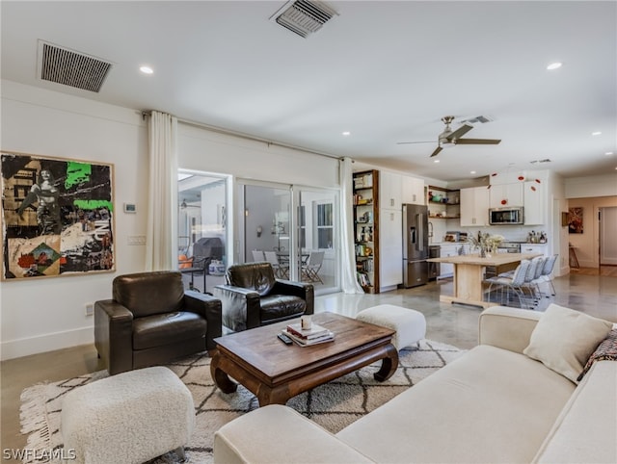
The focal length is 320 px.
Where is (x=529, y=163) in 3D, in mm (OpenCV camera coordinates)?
(5019, -1564, 7168)

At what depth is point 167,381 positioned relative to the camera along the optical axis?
1.79 m

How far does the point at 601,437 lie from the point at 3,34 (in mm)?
4165

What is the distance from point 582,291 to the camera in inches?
250

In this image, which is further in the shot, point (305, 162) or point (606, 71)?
point (305, 162)

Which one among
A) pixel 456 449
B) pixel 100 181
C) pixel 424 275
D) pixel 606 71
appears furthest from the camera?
pixel 424 275

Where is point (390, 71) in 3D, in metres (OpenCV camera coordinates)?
(0.80, -1.56, 3.06)

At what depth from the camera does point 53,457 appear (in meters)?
1.78

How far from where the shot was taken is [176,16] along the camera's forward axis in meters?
2.29

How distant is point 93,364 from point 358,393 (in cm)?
253

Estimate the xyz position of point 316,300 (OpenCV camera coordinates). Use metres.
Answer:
(0.15, 1.25, 5.75)

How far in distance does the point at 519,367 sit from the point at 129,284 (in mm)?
3323

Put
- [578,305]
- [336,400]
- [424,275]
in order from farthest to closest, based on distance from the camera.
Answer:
[424,275]
[578,305]
[336,400]

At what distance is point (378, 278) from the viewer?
21.4ft

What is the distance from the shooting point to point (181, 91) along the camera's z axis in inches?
136

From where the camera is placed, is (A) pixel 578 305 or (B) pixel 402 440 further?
(A) pixel 578 305

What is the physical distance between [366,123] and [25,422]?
181 inches

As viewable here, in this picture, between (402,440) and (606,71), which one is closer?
(402,440)

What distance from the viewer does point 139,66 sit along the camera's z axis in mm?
2955

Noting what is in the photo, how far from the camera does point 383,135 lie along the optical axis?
16.7 ft

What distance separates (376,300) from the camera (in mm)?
5781

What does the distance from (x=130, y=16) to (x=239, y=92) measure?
4.36 ft

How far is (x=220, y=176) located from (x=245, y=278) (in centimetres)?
176
